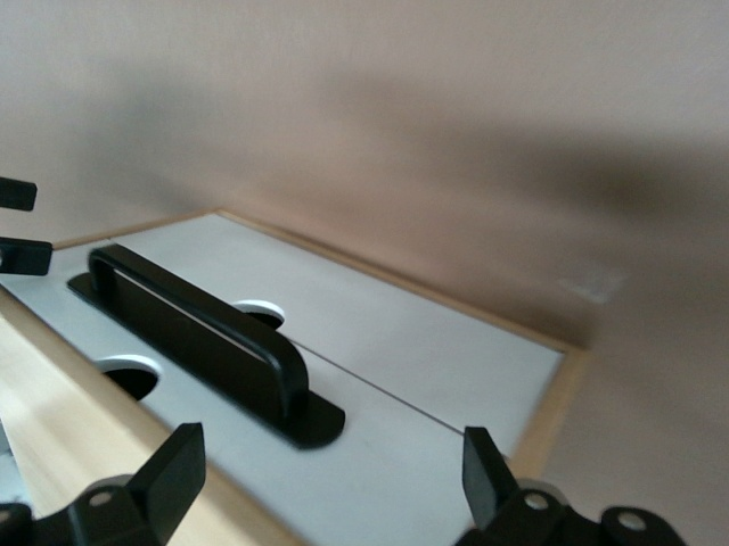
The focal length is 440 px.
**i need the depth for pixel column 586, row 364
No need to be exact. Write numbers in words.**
twenty-seven centimetres

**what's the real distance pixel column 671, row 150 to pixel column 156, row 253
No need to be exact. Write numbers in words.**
thirty-four centimetres

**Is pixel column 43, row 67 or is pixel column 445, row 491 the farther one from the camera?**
pixel column 43, row 67

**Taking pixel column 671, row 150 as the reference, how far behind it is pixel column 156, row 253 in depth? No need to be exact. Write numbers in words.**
thirteen centimetres

